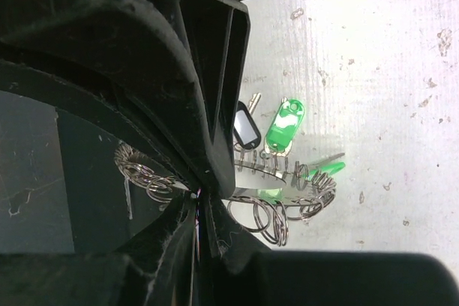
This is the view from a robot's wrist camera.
- the bright green-headed key at pixel (290, 114) forward distance from tips along the tool axis: 0.137 metres.
- the bright green-headed key at pixel (290, 114) horizontal offset from tool tip: Right 0.083 metres.
